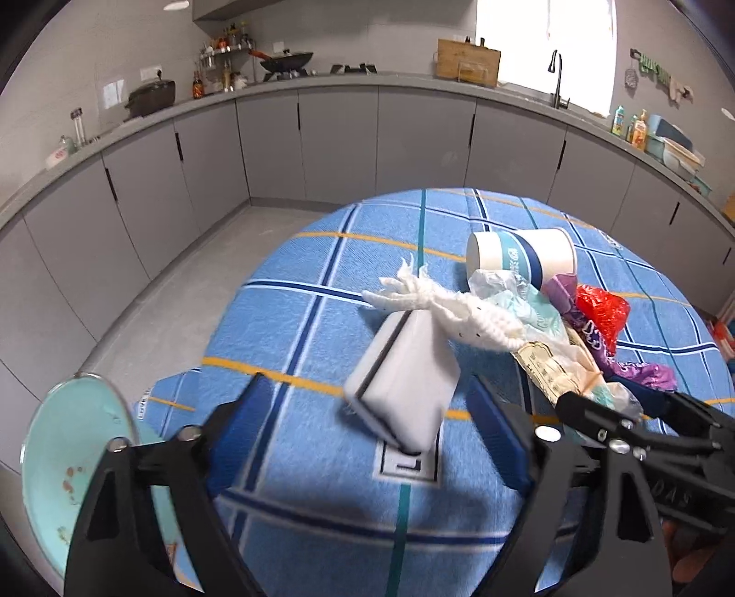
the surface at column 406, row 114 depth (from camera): 1037mm
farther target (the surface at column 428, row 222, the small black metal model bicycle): not in the image
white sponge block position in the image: column 404, row 391
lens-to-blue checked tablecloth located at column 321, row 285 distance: 223mm
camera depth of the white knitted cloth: 122mm
